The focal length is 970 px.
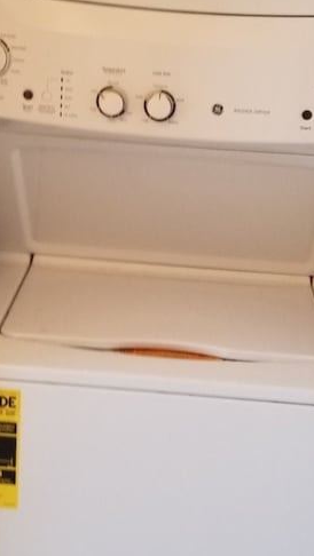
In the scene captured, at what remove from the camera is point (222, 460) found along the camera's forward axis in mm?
1261

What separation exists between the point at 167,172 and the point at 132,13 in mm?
248

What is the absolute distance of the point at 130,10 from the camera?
123cm

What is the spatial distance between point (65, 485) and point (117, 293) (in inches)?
11.6

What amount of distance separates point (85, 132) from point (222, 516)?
535 millimetres

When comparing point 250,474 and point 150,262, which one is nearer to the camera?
point 250,474

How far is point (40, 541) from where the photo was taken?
131cm

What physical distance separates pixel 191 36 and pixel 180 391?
456mm

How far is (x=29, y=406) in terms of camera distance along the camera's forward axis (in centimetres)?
125

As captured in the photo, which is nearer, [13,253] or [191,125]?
[191,125]

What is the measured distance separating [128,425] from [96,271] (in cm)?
32

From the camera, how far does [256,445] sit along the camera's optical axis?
49.4 inches

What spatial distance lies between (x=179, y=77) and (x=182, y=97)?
3 cm

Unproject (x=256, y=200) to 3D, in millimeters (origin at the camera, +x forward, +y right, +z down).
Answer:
(1405, 144, -113)

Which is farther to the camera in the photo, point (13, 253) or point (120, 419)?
point (13, 253)

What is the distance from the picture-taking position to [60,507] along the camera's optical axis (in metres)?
1.29

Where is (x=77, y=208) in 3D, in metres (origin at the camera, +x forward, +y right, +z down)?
(1.44, -0.12, -0.10)

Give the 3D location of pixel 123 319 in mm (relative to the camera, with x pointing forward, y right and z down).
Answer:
(1350, -47, 57)

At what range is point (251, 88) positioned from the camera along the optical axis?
4.13ft

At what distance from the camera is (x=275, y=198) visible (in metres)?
1.40

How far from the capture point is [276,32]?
1.23m
